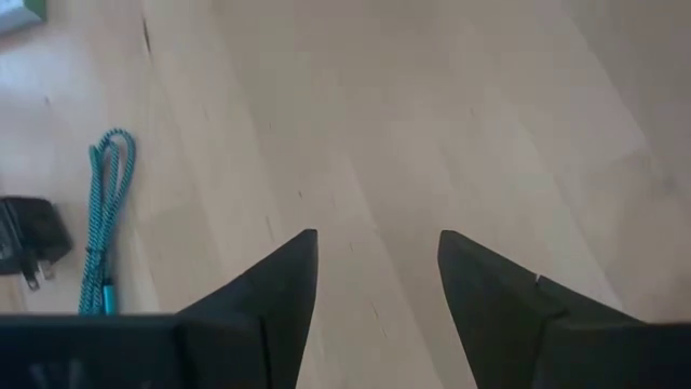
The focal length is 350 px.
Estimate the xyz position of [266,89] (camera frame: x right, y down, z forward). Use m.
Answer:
(-0.049, -0.065, 0.218)

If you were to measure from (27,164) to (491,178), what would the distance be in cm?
31.0

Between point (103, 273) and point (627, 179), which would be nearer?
point (627, 179)

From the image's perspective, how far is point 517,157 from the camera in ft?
0.637

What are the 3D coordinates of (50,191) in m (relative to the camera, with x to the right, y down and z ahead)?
(-0.202, -0.001, 0.237)

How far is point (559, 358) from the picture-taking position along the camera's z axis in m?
0.056

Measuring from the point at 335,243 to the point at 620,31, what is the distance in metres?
0.198

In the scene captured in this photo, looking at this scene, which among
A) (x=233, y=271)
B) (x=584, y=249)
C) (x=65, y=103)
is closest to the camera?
(x=584, y=249)

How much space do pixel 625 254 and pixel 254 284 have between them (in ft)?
0.645

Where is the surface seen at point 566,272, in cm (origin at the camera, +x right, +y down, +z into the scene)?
(11.7, 4.2, 18.3)

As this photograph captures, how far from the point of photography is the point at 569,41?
0.195 meters

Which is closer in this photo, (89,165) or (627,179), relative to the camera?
(627,179)

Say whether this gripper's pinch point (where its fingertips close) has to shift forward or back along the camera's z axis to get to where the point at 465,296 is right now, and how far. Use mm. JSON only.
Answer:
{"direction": "back", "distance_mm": 19}

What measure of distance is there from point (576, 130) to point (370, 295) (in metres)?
0.146

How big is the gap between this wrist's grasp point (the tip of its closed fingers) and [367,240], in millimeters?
95

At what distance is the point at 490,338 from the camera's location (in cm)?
7.8

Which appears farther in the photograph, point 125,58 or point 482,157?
point 125,58

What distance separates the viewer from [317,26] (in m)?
0.216

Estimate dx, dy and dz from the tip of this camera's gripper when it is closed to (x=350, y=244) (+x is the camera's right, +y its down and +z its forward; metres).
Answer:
(-0.007, 0.011, 0.096)

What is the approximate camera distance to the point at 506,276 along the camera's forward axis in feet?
0.241

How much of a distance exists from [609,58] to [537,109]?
0.155 feet

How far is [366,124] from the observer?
207mm

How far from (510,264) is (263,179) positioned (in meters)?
0.161

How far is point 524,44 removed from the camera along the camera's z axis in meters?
0.198

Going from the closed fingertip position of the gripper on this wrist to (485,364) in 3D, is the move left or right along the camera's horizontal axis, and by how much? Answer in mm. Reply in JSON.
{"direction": "right", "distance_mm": 22}

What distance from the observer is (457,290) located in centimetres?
9.5

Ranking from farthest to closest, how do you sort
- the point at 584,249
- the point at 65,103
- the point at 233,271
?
the point at 65,103, the point at 233,271, the point at 584,249
